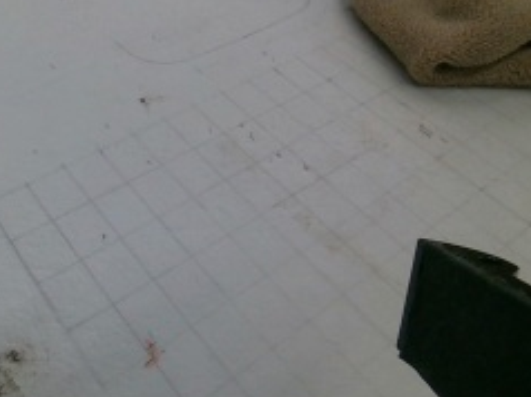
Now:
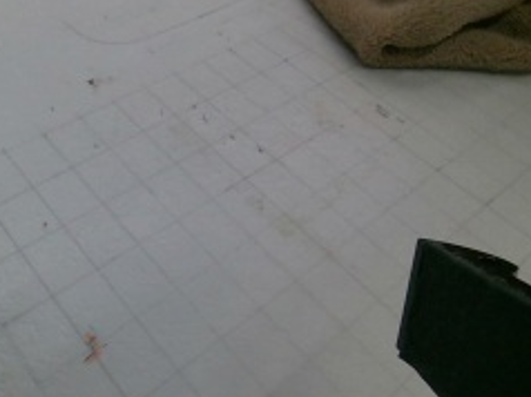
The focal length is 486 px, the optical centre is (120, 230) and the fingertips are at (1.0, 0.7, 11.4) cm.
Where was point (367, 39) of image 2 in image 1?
[425, 53]
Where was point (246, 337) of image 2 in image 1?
[296, 348]
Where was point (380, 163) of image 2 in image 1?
[424, 182]
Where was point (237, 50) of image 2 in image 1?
[282, 69]
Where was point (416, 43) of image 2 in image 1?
[472, 62]
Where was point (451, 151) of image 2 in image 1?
[495, 171]
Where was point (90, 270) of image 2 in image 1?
[147, 281]
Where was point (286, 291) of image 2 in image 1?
[333, 304]
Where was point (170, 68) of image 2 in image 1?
[217, 87]
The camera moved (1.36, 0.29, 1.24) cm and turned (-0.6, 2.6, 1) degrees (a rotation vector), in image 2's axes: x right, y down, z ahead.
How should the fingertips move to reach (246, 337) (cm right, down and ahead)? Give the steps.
Same point in image 1: (296, 348)
Lens distortion: small
Corrected for the turn = (296, 348) rotated by (0.6, -2.6, -1) degrees = (273, 338)
Shift in x = 273 - 246 = 27 px
Pixels from centre = 273 - 120 = 153 px
Depth = (focal length * move right - pixels from centre * move ahead) / shift = (486 * 1.36 - 153 * 1.24) / 27 = (660.96 - 189.72) / 27 = 471.24 / 27 = 17.5 cm
Right of the camera = (x - centre x) * depth / focal length = (246 - 120) * 17.5 / 486 = 4.5 cm
Down from the camera = (y - centre y) * depth / focal length = (337 - 230) * 17.5 / 486 = 3.9 cm
Offset = (right, down, depth) - fingertips = (4.5, 3.9, 17.5) - (1.0, 0.7, 11.4) = (3.5, 3.2, 6.1) cm
Between the fingers? no
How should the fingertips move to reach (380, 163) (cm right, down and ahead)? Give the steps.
Same point in image 1: (424, 182)
Lens distortion: small
Corrected for the turn = (424, 182) rotated by (0.6, -2.6, -1) degrees = (394, 173)
Shift in x = 394 - 380 = 14 px
Pixels from centre = 394 - 120 = 274 px
Depth = (focal length * move right - pixels from centre * move ahead) / shift = (486 * 1.36 - 274 * 1.24) / 14 = (660.96 - 339.76) / 14 = 321.2 / 14 = 22.9 cm
Right of the camera = (x - centre x) * depth / focal length = (380 - 120) * 22.9 / 486 = 12.3 cm
Down from the camera = (y - centre y) * depth / focal length = (163 - 230) * 22.9 / 486 = -3.2 cm
Offset = (right, down, depth) - fingertips = (12.3, -3.2, 22.9) - (1.0, 0.7, 11.4) = (11.3, -3.9, 11.5) cm
Between the fingers? no
